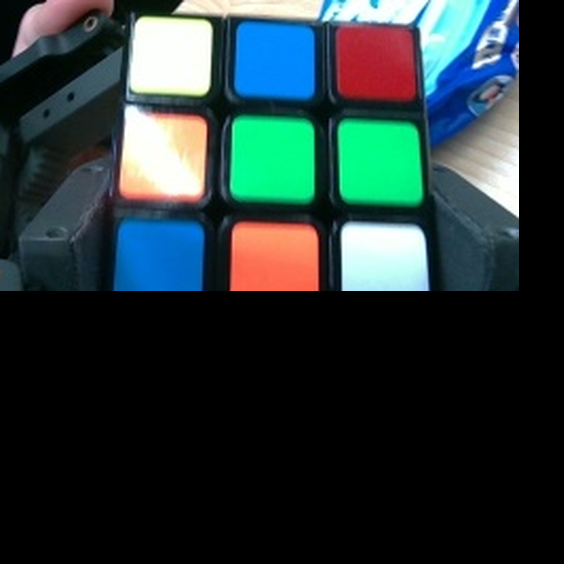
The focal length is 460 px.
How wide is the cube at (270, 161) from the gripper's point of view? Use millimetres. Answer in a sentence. Width-wise, the cube at (270, 161) comes in at 15 mm.
